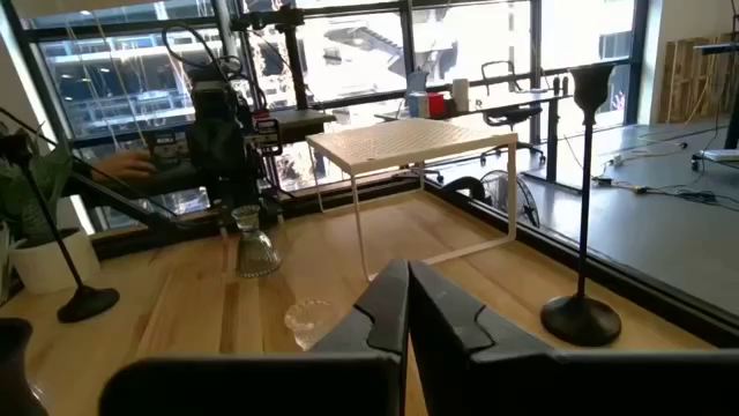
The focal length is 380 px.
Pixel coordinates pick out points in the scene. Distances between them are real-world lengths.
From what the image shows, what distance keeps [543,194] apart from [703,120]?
10.176 feet

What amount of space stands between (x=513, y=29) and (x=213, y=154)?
13.513ft

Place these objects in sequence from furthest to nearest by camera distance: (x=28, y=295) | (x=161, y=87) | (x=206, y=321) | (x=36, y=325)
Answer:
1. (x=161, y=87)
2. (x=28, y=295)
3. (x=36, y=325)
4. (x=206, y=321)

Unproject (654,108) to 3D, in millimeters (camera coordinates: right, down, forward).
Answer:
(3426, -1244, 4589)

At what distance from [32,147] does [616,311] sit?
76.3 centimetres

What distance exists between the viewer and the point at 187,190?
1089 mm

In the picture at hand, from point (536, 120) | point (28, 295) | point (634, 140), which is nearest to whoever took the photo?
point (28, 295)

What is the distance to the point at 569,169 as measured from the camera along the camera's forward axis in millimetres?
3357

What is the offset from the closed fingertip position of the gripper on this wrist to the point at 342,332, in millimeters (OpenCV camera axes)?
(-17, 3, -45)

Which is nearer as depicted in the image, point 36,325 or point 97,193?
point 36,325

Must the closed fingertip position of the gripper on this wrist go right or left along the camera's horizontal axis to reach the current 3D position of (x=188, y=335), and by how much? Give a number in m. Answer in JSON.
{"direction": "left", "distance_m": 0.220}

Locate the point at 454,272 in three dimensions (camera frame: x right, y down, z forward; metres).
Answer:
(0.097, 0.080, 0.474)

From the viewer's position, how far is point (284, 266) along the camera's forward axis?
54.7 centimetres

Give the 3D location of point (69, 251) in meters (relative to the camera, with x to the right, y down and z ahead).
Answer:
(-0.466, 0.065, 0.561)

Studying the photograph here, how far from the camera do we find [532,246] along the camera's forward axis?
50.8 cm

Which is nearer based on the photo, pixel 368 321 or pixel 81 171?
pixel 368 321

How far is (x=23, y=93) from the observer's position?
263.4 cm

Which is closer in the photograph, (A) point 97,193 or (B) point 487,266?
(B) point 487,266

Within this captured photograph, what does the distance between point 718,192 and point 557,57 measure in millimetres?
2209

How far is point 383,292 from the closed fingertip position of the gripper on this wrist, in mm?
30

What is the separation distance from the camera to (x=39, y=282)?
0.55 m

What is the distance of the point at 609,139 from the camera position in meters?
4.34

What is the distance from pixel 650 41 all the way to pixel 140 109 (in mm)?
5484

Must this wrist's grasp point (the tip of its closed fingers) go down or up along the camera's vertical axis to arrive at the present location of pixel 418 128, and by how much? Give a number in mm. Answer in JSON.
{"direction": "up", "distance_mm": 147}

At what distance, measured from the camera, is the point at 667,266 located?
1.95 meters

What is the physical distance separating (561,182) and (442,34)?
1.80 metres

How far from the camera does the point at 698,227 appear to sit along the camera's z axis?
7.459 feet
